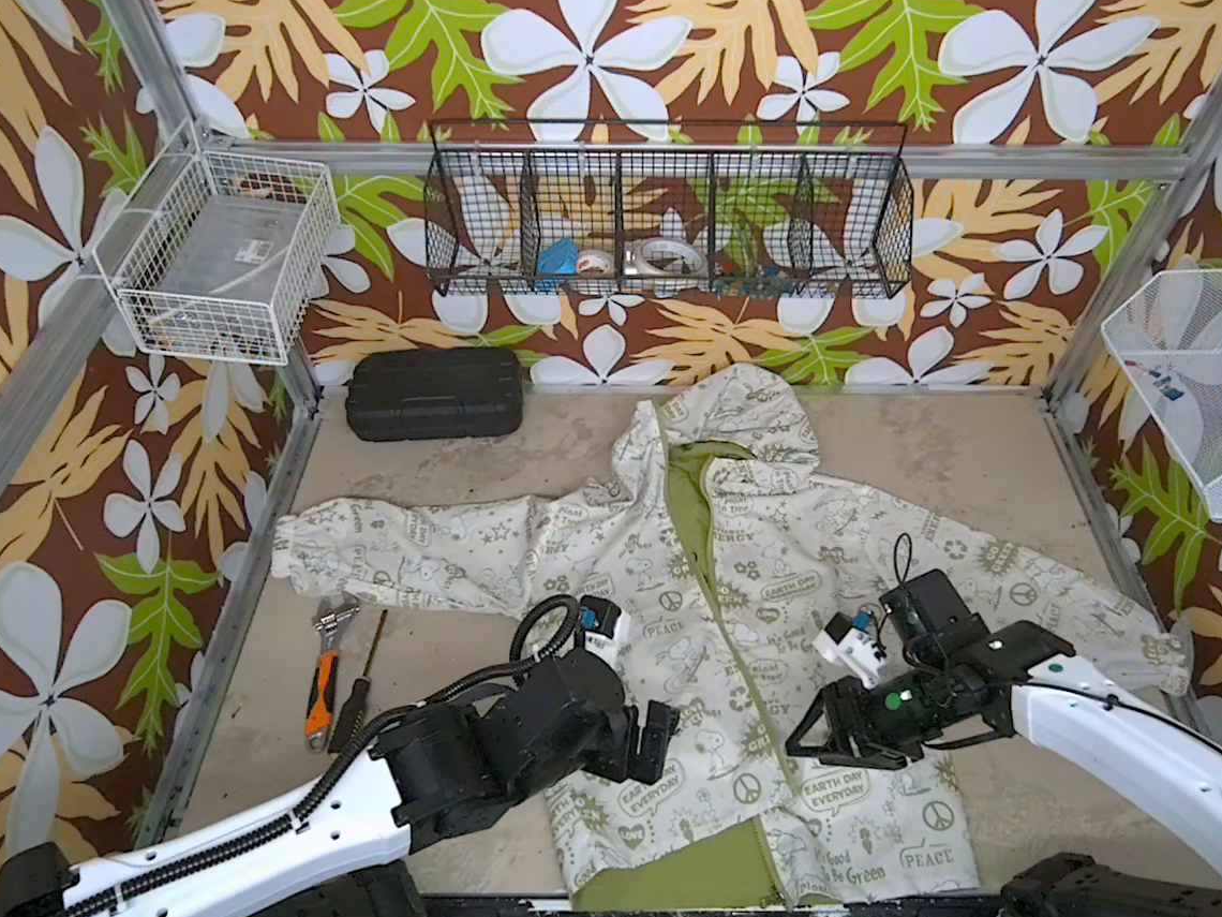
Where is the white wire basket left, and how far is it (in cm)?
(226, 257), 87.3 cm
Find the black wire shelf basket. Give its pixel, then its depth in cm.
(555, 206), 97.7 cm
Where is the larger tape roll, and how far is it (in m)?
(686, 257), 0.995 m
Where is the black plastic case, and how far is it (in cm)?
(392, 394), 116.1 cm
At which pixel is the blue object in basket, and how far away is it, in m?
(563, 257), 0.944 m
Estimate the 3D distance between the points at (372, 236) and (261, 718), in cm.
62.5
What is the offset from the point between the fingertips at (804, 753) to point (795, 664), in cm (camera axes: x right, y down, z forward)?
1.8, -5.6, 13.8
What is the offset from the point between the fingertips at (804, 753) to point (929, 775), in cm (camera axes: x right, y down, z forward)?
14.7, 4.5, 5.6
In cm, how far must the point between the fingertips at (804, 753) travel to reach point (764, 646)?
17.5
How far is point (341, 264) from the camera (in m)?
1.091
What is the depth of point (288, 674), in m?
0.930
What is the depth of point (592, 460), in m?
1.145
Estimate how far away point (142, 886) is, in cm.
43.5
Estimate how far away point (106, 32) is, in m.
0.813
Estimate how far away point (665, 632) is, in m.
0.956
